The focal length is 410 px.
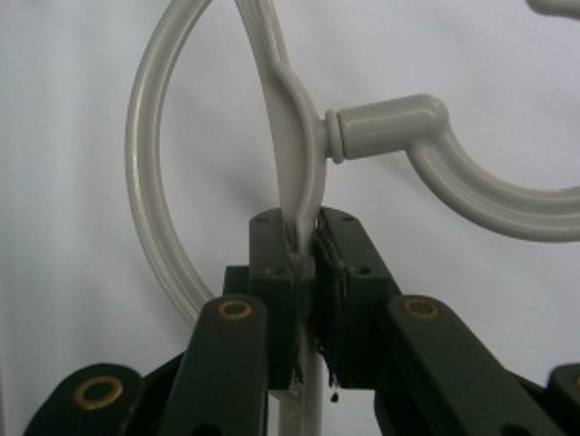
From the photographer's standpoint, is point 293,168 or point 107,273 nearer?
point 293,168

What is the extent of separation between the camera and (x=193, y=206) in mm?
154

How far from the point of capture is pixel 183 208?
0.503 ft

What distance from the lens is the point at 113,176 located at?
0.15 metres

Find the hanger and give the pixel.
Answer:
(295,183)

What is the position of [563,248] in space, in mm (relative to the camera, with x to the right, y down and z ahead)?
(109, 12, 170)

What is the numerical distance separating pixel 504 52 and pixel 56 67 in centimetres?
19.3

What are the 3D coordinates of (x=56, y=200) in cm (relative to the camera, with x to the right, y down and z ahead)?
(-8.7, -0.6, 14.8)

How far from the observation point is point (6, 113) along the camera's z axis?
15.3cm

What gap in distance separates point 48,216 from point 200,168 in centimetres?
5.8

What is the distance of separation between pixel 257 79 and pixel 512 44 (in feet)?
0.39

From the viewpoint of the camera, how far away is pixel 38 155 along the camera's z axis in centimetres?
15.1

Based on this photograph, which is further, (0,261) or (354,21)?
(354,21)

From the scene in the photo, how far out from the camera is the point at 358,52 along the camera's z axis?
0.18 meters

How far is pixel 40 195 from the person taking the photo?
0.484ft

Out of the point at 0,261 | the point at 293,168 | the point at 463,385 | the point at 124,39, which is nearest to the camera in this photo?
the point at 463,385

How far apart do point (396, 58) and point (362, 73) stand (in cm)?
1.8

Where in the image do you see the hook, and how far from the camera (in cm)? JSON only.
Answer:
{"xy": [531, 216], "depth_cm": 8.7}

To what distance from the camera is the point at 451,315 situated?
0.07 metres
